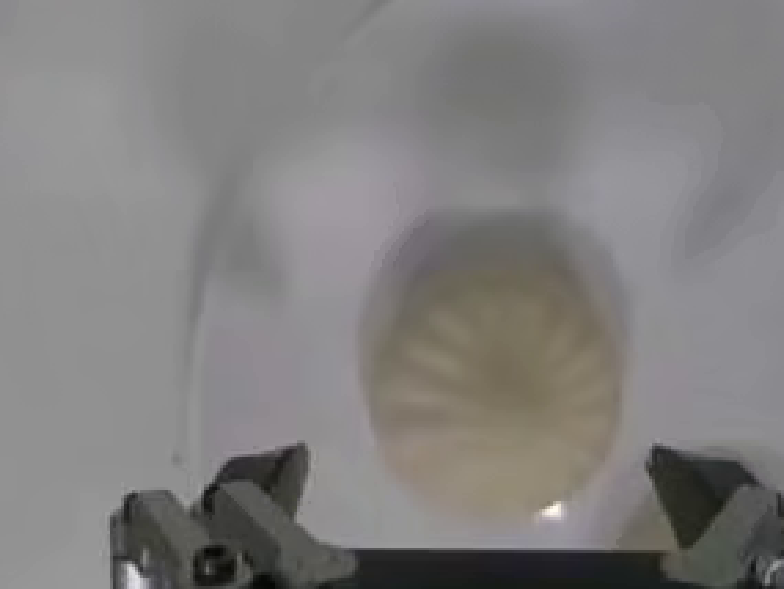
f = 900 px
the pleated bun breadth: 8 centimetres
